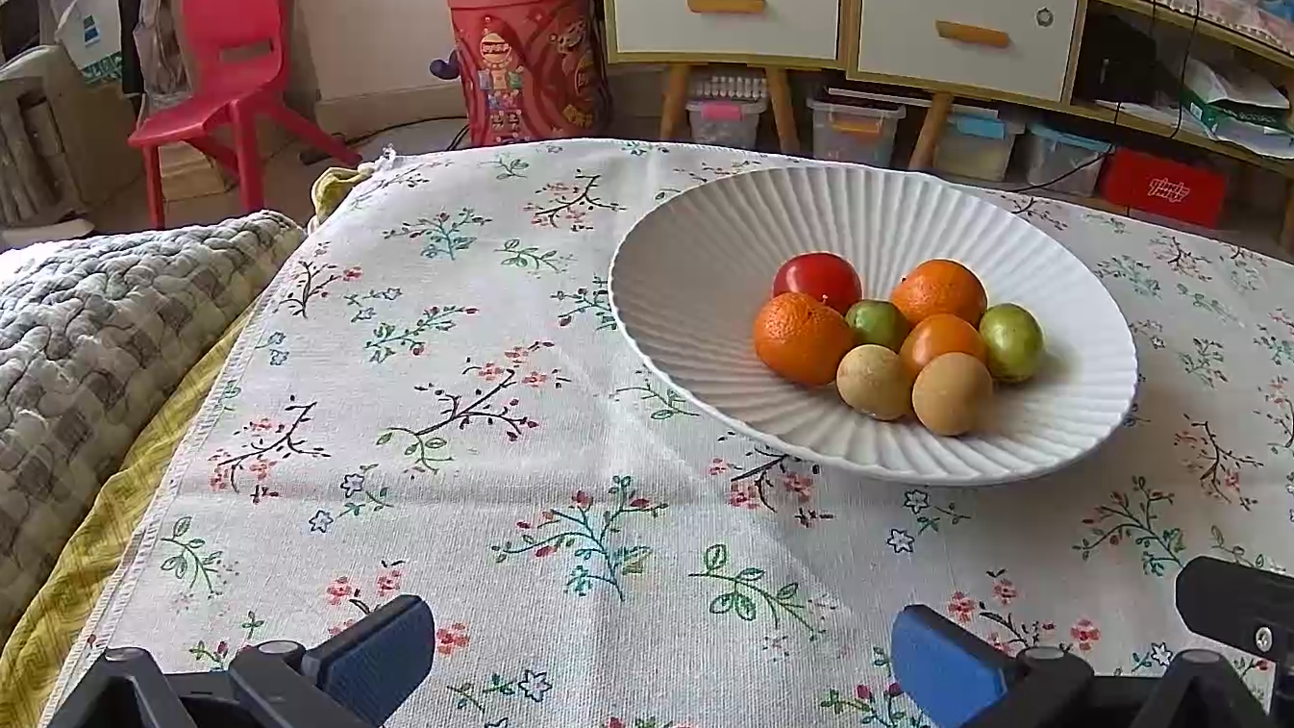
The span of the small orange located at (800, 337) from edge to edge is 3.3 cm.
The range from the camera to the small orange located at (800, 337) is 24.2 cm.
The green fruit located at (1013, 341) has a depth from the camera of 24.0 cm.
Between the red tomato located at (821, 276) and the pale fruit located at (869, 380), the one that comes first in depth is the pale fruit.
